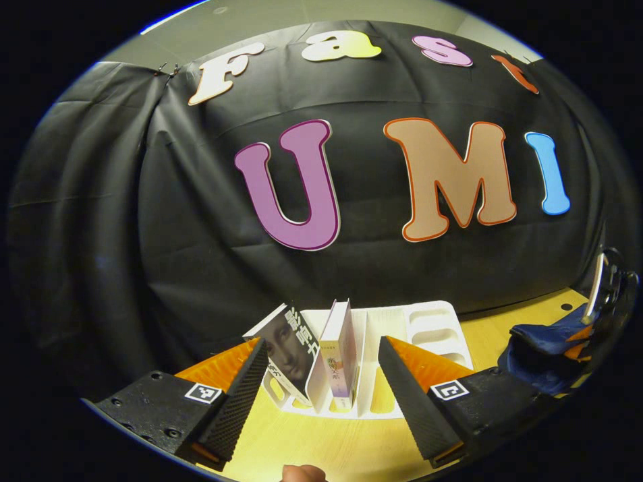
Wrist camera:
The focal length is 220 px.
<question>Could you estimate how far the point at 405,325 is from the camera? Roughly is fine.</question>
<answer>Somewhere near 39 centimetres.</answer>
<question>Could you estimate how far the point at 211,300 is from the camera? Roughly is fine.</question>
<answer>Somewhere near 59 centimetres.</answer>
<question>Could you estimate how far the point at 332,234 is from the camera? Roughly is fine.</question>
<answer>Somewhere near 43 centimetres.</answer>
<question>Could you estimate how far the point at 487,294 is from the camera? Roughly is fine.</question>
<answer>Somewhere near 48 centimetres.</answer>
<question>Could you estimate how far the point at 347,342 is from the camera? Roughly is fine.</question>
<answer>Somewhere near 34 centimetres.</answer>
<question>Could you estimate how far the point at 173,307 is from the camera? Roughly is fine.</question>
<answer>Somewhere near 53 centimetres.</answer>
